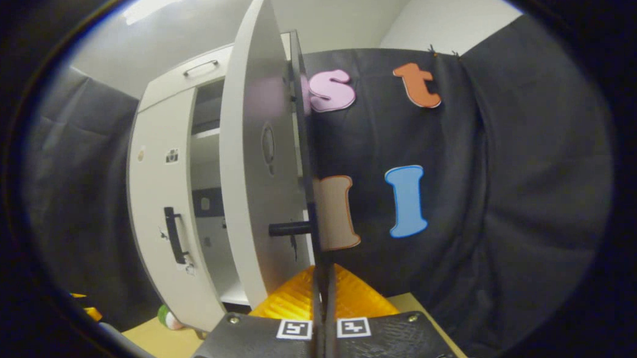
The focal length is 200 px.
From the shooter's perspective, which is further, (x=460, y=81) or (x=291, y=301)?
(x=460, y=81)

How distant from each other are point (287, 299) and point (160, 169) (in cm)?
44.6

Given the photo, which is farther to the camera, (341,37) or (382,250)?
(341,37)

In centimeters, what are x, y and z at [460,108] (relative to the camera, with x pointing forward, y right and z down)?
(60.3, 59.0, -34.2)

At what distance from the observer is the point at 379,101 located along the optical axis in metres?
0.64

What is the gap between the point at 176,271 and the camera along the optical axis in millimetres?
324

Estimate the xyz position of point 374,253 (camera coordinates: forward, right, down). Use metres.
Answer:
(0.642, 0.204, 0.310)

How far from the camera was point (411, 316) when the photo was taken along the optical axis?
0.06 meters

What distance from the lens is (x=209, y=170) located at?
612 millimetres

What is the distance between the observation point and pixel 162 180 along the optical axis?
0.34m

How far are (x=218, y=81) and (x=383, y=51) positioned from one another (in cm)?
72.7

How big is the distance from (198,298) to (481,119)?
3.942ft

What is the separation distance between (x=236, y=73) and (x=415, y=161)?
65.7 centimetres

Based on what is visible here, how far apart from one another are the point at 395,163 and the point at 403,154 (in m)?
0.05

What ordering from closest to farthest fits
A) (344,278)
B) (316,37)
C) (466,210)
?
(344,278) < (466,210) < (316,37)

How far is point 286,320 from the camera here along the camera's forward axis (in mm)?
62

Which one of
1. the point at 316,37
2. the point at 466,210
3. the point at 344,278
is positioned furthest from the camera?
the point at 316,37

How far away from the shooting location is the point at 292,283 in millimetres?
106

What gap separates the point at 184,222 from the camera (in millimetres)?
321

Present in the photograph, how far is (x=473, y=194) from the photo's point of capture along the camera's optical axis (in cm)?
59.4

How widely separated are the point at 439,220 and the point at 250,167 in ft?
2.42

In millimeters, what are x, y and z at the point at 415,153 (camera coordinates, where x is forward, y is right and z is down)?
(622, 341, -104)

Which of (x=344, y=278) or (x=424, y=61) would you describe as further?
(x=424, y=61)
